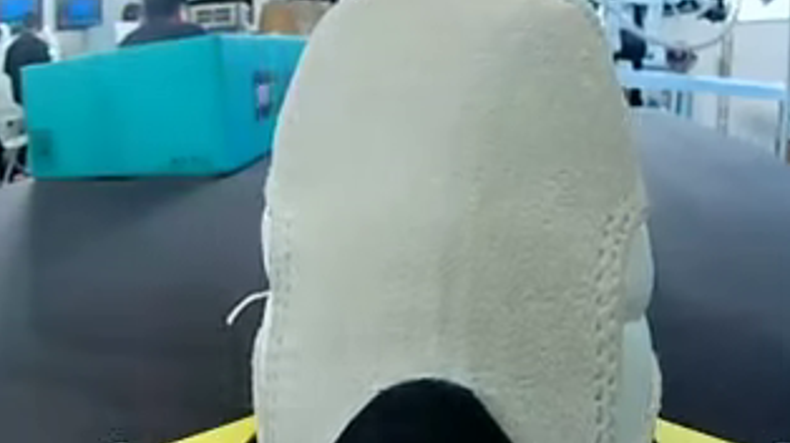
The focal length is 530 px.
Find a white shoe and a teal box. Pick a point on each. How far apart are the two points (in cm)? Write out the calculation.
White shoe: pixel (456, 237), depth ≈ 7.0 cm
Teal box: pixel (184, 106), depth ≈ 47.1 cm
Offset in the image plane ≈ 29.1 cm
Depth offset = 47.1 − 7.0 = 40.1 cm
Distance = √(offset in the image plane² + depth offset²) = √(29.1² + 40.1²) = 49.5 cm
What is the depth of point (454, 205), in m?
0.07
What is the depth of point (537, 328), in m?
0.07
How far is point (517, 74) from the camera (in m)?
0.07
